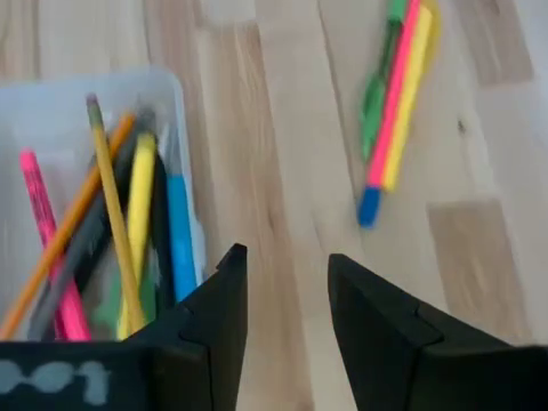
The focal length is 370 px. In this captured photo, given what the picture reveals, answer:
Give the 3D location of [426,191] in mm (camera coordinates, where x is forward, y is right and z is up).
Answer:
(238, 96, 9)

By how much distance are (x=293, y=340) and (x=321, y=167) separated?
0.109 meters

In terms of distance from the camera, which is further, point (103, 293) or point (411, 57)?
point (411, 57)

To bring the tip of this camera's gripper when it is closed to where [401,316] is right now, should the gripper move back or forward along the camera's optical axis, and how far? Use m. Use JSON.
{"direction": "back", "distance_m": 0.041}

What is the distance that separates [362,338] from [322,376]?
0.504 ft

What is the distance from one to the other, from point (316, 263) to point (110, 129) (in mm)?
158

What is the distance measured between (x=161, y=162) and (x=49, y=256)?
8.2 centimetres

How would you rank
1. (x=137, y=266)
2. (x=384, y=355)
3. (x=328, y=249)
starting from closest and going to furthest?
1. (x=384, y=355)
2. (x=137, y=266)
3. (x=328, y=249)

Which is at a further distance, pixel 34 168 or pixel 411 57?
pixel 411 57

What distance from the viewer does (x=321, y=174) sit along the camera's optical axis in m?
0.240

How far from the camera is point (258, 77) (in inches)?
9.94

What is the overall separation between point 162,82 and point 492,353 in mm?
219

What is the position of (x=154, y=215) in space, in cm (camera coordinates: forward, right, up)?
(21.5, -7.1, -0.6)

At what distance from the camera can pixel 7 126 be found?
0.750ft

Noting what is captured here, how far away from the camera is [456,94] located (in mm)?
251

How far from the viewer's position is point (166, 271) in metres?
0.208

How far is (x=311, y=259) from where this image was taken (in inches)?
9.04

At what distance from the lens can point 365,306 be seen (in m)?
0.078

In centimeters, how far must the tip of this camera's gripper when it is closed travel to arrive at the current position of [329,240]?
12.6

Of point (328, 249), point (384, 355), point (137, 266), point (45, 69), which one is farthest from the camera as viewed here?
point (45, 69)

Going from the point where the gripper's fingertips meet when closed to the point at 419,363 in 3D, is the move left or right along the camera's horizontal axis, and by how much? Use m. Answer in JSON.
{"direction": "right", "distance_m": 0.018}

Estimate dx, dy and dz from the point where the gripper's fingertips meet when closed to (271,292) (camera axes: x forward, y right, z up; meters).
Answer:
(0.116, -0.007, -0.033)

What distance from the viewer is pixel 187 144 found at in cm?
21.9

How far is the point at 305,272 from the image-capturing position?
22.8 centimetres

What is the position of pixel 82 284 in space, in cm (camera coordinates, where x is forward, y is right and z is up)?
(21.3, -11.3, -4.7)

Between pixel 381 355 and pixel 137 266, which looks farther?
pixel 137 266

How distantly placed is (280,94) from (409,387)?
21.6 cm
